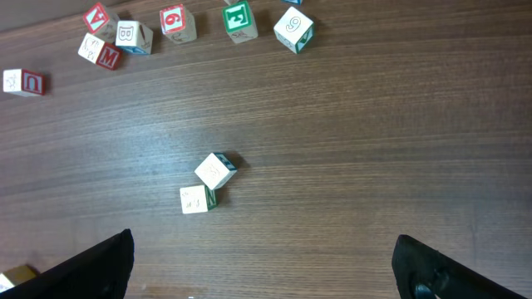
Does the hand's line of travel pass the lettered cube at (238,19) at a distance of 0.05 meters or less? no
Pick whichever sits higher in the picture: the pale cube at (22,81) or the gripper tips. the pale cube at (22,81)
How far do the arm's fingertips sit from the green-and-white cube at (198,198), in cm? 22 centimeters
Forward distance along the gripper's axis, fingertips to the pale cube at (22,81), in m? 0.28 meters
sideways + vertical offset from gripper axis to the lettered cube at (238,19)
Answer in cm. left by 3 centimeters, then up by 8 centimeters
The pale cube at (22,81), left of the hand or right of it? left
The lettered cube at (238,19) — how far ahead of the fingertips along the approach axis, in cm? 25 centimeters
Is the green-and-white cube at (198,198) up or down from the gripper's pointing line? down
